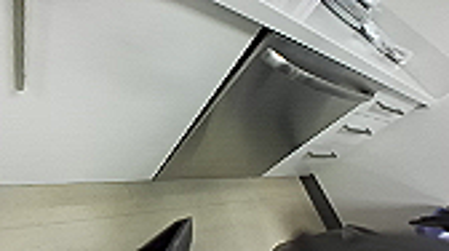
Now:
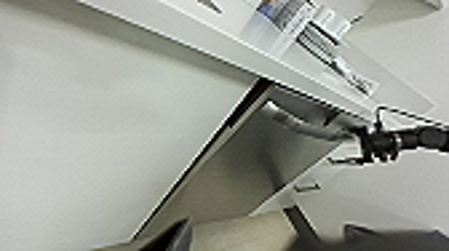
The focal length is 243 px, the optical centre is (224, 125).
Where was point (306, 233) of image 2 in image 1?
[319, 201]
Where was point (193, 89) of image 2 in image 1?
[198, 34]
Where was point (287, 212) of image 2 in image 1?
[303, 180]
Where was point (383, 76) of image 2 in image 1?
[419, 44]
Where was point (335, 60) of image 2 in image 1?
[364, 25]
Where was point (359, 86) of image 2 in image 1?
[388, 54]
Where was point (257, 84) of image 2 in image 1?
[260, 33]
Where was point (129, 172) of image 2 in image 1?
[147, 111]
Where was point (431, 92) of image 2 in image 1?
out of view
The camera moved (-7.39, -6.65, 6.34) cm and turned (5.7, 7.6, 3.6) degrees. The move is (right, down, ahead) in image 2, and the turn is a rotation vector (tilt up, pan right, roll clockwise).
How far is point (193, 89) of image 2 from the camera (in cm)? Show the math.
Match in image 1: (198, 34)
Lens distortion: small
Without the rotation = (198, 34) rotated by (-5.7, -7.6, -3.6) degrees = (161, 62)
Parallax in x = 161 - 193 = -32 px
Pixels from centre = 161 - 224 = -63 px
Depth = (focal length * move right - pixels from centre * move ahead) / parallax = (243 * (-7.39) - (-63) * 6.34) / (-32) = (-1795.77 - (-399.42)) / (-32) = -1396.35 / (-32) = 43.6 cm
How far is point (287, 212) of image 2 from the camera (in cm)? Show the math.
Match in image 1: (303, 180)
Lens distortion: small
Without the rotation = (303, 180) rotated by (-5.7, -7.6, -3.6) degrees = (274, 200)
Parallax in x = 274 - 287 = -13 px
Pixels from centre = 274 - 224 = 50 px
Depth = (focal length * move right - pixels from centre * move ahead) / parallax = (243 * (-7.39) - 50 * 6.34) / (-13) = (-1795.77 - 317) / (-13) = -2112.77 / (-13) = 162.5 cm
